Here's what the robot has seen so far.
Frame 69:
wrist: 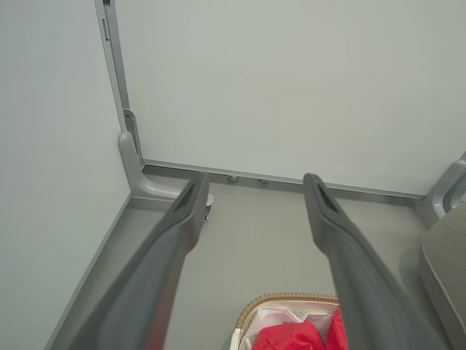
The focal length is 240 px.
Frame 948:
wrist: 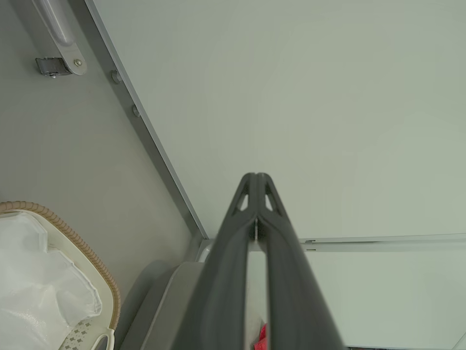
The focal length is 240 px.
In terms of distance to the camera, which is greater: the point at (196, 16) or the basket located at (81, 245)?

The point at (196, 16).

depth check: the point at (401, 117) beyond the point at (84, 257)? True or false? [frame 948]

True.

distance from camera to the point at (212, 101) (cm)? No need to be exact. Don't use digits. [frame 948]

Fifty-nine centimetres.

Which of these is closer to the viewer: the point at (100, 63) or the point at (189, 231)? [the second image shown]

The point at (100, 63).

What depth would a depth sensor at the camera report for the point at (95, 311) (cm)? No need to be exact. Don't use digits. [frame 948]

Forty-four centimetres.

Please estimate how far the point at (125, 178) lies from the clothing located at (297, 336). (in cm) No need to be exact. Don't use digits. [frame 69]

Forty-eight centimetres.

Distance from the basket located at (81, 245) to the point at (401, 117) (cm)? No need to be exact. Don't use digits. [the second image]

Sixty-eight centimetres.

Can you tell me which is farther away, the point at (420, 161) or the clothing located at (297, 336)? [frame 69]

The point at (420, 161).

